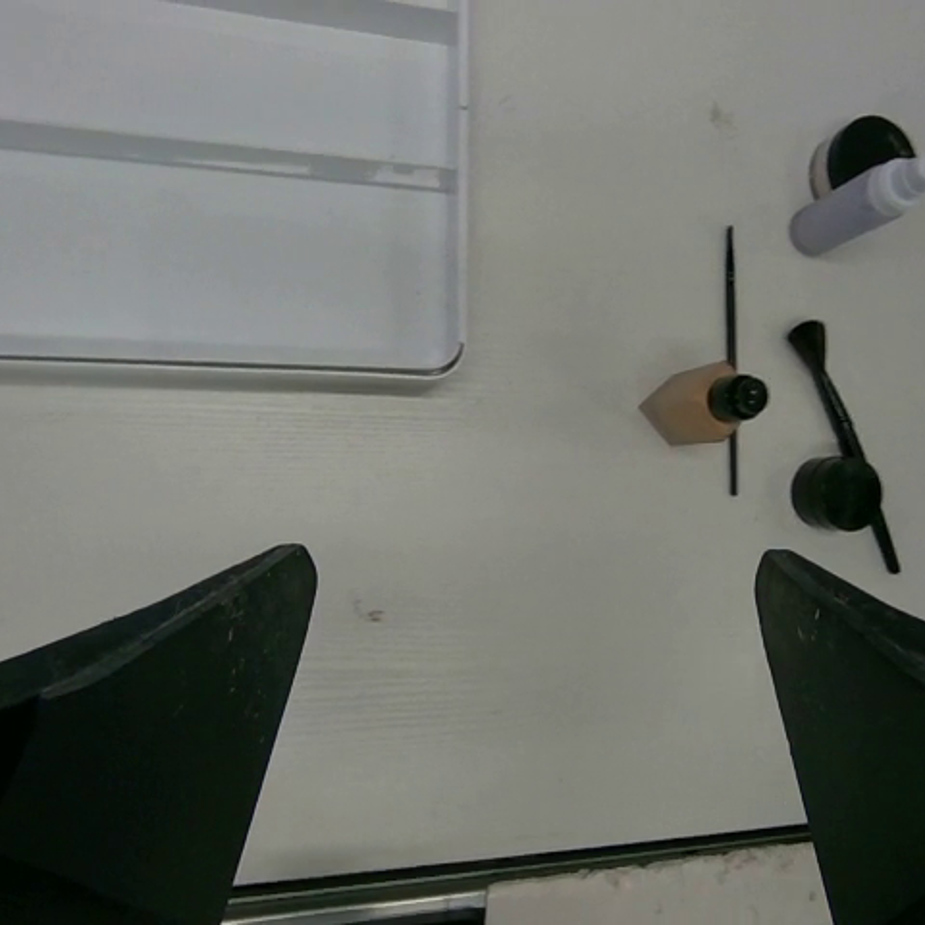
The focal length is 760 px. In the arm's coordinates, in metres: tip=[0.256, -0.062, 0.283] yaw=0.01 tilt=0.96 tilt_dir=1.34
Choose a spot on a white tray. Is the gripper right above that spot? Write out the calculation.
White tray: pixel (205, 232)
Where the gripper would land: (390, 522)
Offset right in the image ≈ -0.093 m
Offset up in the image ≈ 0.143 m
Image right, in the arm's axes = (cos(yaw), sin(yaw)) = (cos(0.01), sin(0.01)) = (1.000, 0.010)
Image up, in the arm's axes = (-sin(yaw), cos(yaw)) = (-0.010, 1.000)
Move = offset right · image right + offset up · image up = -0.093 · (1.000, 0.010) + 0.143 · (-0.010, 1.000) = (-0.094, 0.142) m
Goal = tip + move = (0.256, -0.062) + (-0.094, 0.142) = (0.162, 0.080) m
Distance to move = √((-0.094)² + 0.142²) = 0.170 m
Lined up (within 0.02 m)? 0.170 ≥ 0.02, so no
